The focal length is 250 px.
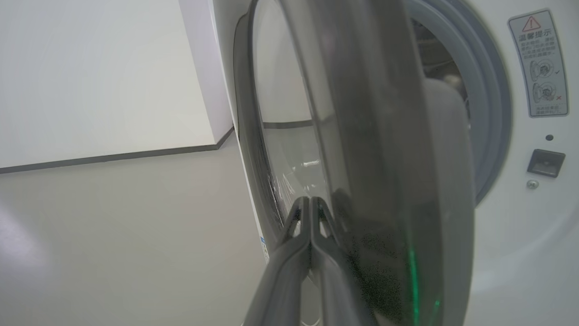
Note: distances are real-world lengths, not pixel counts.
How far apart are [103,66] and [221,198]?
1150 mm

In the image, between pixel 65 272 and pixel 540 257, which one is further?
pixel 65 272

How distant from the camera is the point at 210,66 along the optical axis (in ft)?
5.55

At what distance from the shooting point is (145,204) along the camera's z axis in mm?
1166

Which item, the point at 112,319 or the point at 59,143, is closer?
the point at 112,319

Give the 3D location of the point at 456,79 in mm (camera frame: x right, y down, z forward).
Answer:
(151, -76, 218)

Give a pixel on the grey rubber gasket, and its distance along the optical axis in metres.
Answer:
(493, 107), 0.205 metres

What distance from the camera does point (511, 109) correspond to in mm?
197

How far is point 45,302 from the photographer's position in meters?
0.70

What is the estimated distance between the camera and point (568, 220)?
0.19 metres

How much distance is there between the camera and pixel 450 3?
20.0 cm

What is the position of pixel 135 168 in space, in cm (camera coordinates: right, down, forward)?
(-96.7, 3.7, 160.0)

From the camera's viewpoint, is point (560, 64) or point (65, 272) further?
point (65, 272)

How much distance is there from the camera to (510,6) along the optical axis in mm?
173

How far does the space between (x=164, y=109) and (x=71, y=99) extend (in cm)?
53.3

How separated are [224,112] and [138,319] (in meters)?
1.47

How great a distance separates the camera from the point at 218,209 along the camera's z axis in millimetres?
1035

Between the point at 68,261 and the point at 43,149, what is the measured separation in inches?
43.14
